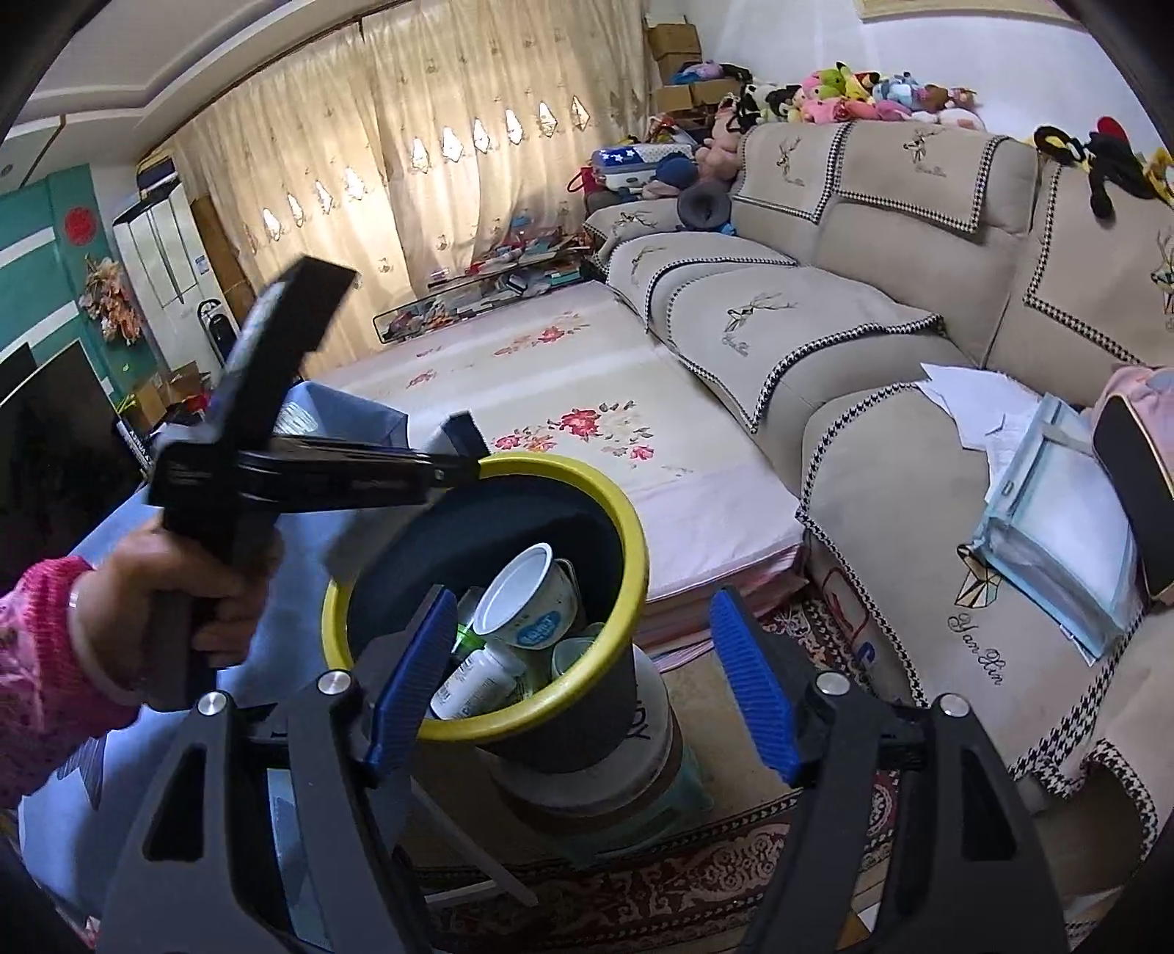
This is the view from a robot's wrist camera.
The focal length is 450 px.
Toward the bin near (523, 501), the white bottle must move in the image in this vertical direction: up.
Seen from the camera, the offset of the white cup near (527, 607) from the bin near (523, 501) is 0.9 cm to the right, 7.8 cm down and 5.4 cm back.
